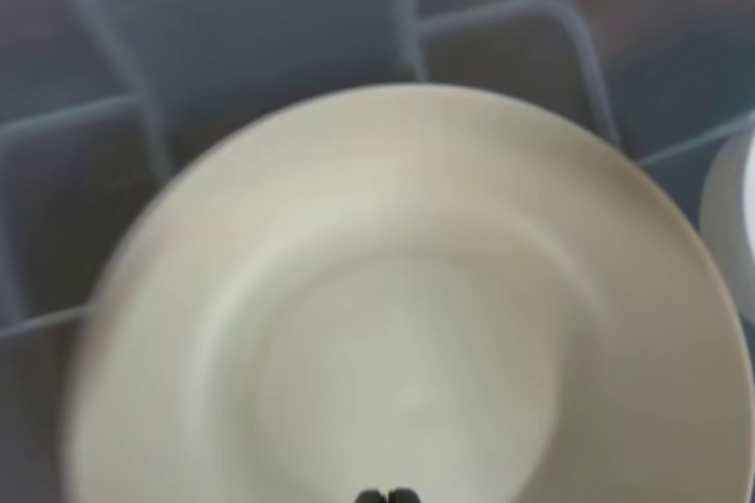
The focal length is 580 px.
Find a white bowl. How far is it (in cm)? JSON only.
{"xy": [413, 305], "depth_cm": 21.0}
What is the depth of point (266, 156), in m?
0.178
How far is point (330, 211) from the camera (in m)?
0.201
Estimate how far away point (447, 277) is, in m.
0.210
